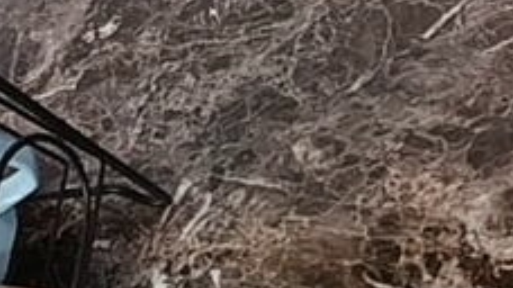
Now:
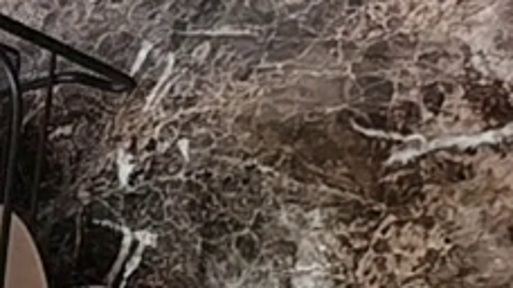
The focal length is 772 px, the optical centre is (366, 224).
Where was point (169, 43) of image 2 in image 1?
[207, 184]
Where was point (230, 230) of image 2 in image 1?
out of view
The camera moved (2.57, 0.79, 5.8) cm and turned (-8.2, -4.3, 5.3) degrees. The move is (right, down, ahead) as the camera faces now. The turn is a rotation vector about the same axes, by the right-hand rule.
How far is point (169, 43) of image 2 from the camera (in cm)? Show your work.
Same point in image 1: (207, 184)
Lens distortion: too large to triangulate
Depth ≈ 28.4 cm
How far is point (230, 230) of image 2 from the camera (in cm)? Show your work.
Same point in image 1: out of view, so can't triangulate
Depth ≈ 25.5 cm
